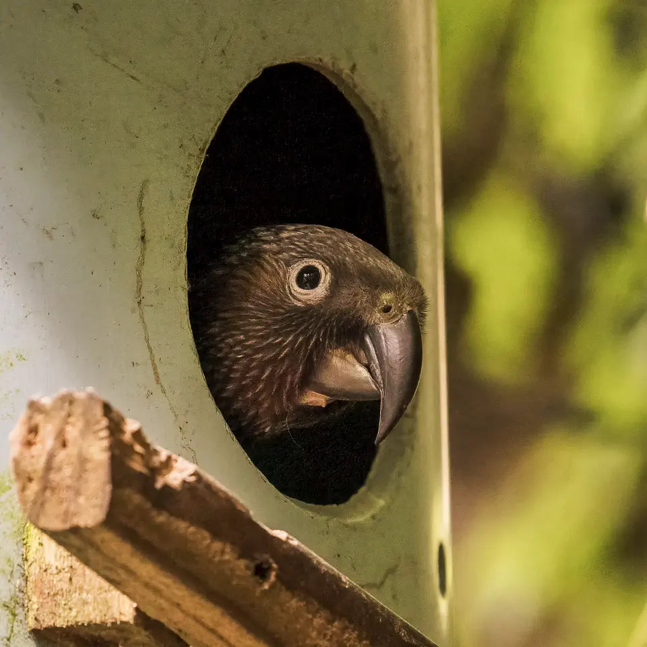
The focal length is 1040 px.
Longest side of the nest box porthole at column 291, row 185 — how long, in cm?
16.1 cm
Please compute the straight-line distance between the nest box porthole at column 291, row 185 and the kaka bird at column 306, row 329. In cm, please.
5.5 cm
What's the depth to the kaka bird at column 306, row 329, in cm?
39.3 cm
